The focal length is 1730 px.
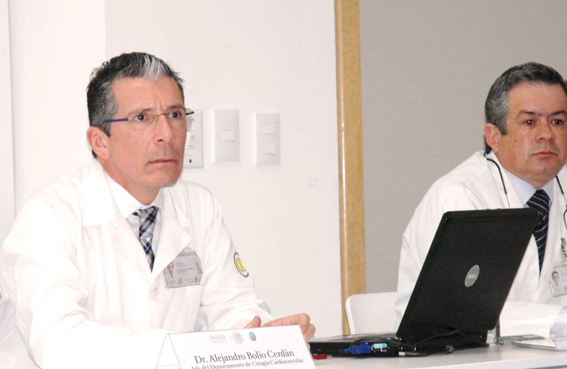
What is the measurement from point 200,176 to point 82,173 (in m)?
1.42

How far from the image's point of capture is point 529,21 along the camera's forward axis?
314 inches

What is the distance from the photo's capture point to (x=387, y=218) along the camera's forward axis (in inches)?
291

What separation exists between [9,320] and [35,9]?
1.77 m

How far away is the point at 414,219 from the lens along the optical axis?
5.92m

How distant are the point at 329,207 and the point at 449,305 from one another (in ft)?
9.81

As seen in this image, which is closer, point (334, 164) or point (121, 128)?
point (121, 128)

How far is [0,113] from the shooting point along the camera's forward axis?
6.08 meters

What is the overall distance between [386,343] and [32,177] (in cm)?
250

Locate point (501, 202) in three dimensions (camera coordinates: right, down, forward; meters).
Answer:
(0.75, 0.06, 5.91)

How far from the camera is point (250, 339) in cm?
340

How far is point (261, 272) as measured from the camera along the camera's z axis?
270 inches

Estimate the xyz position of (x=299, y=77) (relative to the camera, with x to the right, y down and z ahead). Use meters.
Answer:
(0.07, -0.43, 7.01)

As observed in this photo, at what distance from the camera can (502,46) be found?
785cm

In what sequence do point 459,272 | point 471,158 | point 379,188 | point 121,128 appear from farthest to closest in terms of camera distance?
1. point 379,188
2. point 471,158
3. point 121,128
4. point 459,272

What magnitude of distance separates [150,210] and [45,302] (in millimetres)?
997

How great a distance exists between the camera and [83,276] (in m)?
4.81

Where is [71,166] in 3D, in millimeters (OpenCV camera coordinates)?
(-775, -65, 6355)

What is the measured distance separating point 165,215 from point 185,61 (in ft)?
4.46

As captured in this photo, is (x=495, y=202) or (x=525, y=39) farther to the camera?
(x=525, y=39)

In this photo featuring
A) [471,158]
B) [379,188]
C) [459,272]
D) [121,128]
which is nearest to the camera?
[459,272]

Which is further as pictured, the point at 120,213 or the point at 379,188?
the point at 379,188

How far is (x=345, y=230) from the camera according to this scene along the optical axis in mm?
7152
